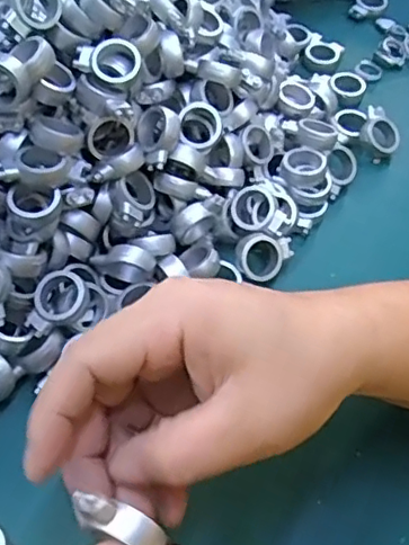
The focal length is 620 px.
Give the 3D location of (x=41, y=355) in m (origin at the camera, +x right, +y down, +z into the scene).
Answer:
(-0.080, 0.040, 0.304)

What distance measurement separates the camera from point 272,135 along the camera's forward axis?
0.378 metres

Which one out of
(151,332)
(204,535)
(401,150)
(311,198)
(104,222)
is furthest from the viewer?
(401,150)

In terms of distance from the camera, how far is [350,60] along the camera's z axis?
0.462 m

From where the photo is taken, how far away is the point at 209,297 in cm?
21.6

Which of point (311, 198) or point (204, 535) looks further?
point (311, 198)

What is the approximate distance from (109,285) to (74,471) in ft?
0.423

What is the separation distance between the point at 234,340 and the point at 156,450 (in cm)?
4.5

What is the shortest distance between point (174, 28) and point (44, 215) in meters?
0.131

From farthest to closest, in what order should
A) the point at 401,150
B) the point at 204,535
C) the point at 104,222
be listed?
1. the point at 401,150
2. the point at 104,222
3. the point at 204,535

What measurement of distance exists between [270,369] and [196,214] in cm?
14.5

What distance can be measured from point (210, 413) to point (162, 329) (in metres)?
0.032

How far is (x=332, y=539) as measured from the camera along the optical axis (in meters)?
0.285

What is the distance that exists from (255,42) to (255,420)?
262 millimetres

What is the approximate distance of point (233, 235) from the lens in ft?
1.165

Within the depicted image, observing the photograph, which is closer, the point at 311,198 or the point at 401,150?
the point at 311,198

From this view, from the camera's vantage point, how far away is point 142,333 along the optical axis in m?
0.209

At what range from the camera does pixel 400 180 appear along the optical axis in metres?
0.408

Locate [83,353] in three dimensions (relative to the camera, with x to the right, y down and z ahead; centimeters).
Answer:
(-4.0, 2.6, 20.7)

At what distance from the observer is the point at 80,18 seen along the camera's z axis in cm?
32.0

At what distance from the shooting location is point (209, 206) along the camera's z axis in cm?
33.9

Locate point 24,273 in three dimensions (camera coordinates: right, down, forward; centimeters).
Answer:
(-8.8, 0.0, 30.1)
